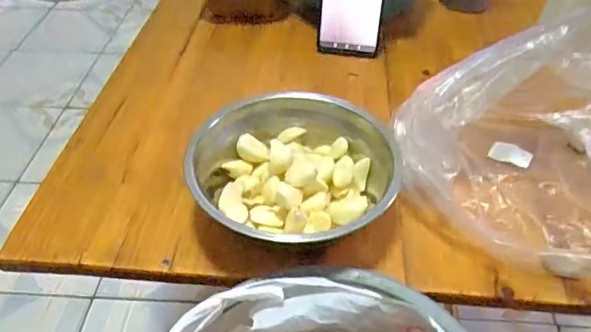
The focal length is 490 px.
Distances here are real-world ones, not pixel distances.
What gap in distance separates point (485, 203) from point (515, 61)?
12.5 centimetres

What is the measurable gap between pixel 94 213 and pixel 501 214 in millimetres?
353

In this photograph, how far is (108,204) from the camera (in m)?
0.43

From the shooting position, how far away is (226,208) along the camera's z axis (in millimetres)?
393

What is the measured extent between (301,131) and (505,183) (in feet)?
0.64

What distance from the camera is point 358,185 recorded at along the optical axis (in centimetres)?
42.6

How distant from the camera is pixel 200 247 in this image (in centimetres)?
40.1

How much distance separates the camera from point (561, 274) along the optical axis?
0.38m

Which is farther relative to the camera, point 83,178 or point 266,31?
point 266,31

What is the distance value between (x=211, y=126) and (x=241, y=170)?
0.178 feet

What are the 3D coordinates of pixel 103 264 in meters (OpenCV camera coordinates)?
(-0.154, 0.079, 0.389)

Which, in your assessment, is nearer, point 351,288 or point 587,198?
point 351,288

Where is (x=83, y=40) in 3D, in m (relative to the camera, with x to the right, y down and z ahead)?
(-0.671, -0.398, 1.540)

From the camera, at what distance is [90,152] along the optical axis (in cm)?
46.9

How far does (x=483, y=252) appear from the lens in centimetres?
39.4

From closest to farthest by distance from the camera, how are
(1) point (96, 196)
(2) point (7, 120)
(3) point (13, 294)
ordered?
(1) point (96, 196), (3) point (13, 294), (2) point (7, 120)

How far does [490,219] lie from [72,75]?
131.5cm

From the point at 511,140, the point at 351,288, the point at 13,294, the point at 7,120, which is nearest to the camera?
the point at 351,288

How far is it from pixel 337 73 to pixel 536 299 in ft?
1.08

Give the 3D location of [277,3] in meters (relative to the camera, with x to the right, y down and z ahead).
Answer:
(-0.025, -0.232, 0.690)

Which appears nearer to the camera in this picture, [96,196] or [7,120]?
[96,196]

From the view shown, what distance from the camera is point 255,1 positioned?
2.258ft

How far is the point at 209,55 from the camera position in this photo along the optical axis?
0.60m
